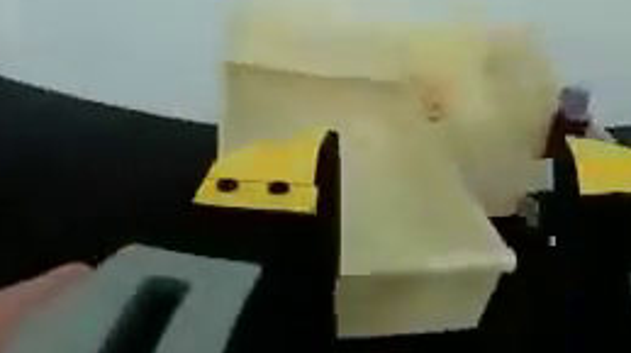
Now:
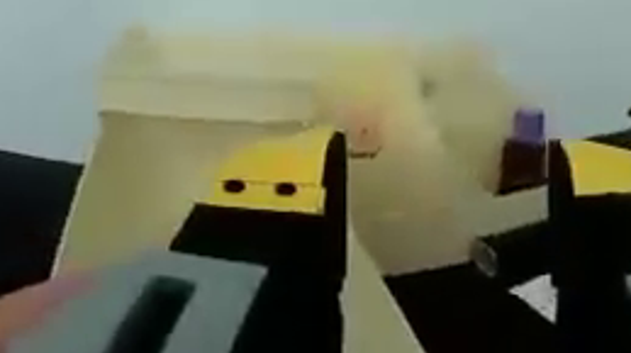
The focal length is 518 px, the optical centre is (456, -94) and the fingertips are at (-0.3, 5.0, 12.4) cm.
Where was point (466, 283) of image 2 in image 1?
[513, 231]
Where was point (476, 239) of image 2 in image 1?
[525, 195]
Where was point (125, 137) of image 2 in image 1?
[249, 88]
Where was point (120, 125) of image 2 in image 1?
[244, 77]
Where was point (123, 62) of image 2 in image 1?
[245, 18]
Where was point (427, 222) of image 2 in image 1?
[483, 178]
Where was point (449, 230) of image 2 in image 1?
[501, 186]
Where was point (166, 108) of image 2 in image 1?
[287, 63]
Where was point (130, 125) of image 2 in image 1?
[252, 77]
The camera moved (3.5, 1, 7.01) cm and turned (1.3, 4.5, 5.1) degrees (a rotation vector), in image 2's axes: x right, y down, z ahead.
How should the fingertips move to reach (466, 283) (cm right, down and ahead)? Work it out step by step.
In image 1: (513, 231)
Lens distortion: too large to triangulate
Depth ≈ 28.0 cm
Right of the camera ≈ 0.7 cm
Down from the camera ≈ 25.3 cm
From the fingertips = (right, down, depth) - fingertips = (0.7, 25.3, 28.0) - (-0.3, 5.0, 12.4) = (1.0, 20.3, 15.6) cm
If I closed now, would that point be between the fingertips? no
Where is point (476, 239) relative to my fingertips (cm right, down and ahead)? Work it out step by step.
In image 1: (525, 195)
Lens distortion: too large to triangulate
Depth ≈ 31.2 cm
Right of the camera ≈ 1.4 cm
Down from the camera ≈ 23.6 cm
From the fingertips = (right, down, depth) - fingertips = (1.4, 23.6, 31.2) - (-0.3, 5.0, 12.4) = (1.7, 18.6, 18.8) cm
If I closed now, would that point be between the fingertips? no
